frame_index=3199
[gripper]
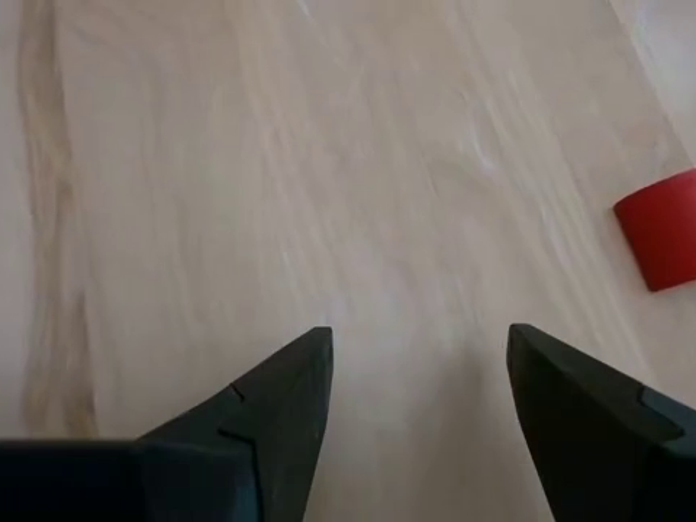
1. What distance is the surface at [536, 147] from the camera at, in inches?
6
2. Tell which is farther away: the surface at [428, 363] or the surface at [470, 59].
surface at [470, 59]
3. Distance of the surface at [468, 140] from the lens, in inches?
6
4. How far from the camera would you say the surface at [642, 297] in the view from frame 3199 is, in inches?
5
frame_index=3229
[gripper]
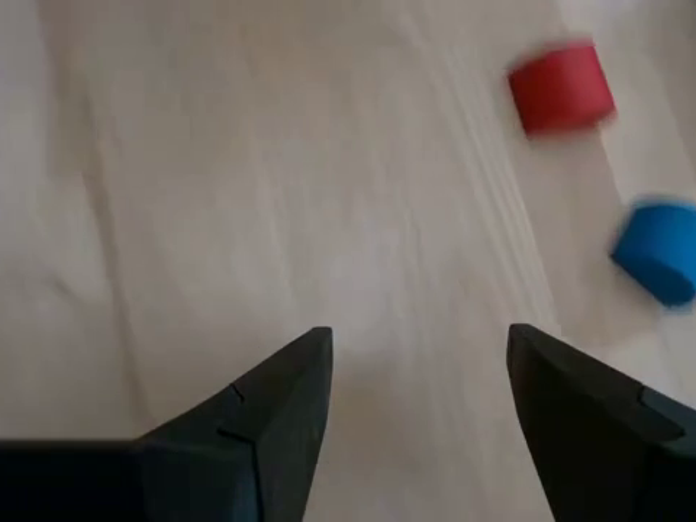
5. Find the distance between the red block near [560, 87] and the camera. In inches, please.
7
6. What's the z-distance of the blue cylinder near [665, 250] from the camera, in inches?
6
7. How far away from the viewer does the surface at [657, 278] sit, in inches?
7
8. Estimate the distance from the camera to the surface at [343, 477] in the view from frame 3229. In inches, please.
5
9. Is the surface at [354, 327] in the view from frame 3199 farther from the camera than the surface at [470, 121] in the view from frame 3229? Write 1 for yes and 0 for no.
0
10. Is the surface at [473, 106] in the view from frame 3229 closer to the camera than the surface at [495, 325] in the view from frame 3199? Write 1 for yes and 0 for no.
0
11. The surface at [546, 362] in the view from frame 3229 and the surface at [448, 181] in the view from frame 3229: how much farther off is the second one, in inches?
3
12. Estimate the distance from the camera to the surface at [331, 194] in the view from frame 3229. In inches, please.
6
